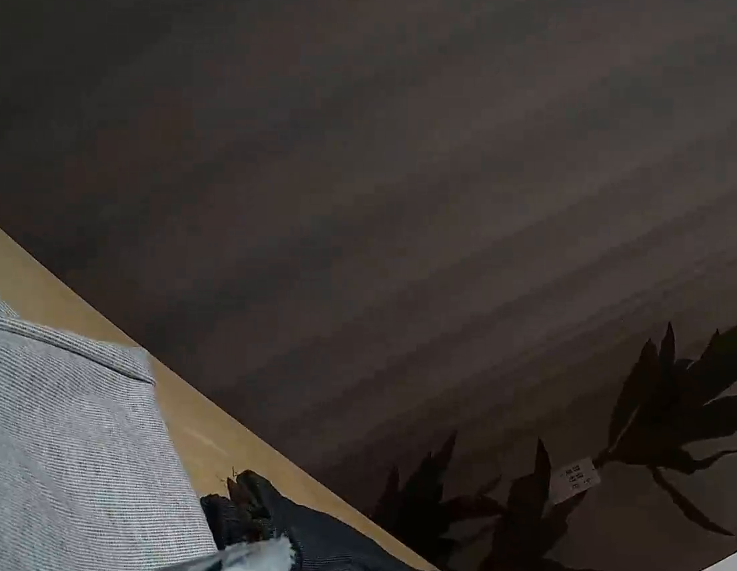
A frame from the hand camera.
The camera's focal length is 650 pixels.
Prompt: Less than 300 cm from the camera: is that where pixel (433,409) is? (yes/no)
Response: yes

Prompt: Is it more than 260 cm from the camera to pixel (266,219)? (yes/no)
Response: no

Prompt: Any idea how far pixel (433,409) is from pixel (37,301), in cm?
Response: 123.4 cm

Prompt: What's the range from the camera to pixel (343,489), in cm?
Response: 166.6 cm

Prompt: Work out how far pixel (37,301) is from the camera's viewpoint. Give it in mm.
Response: 378 mm

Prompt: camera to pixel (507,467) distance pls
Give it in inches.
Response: 65.5 in

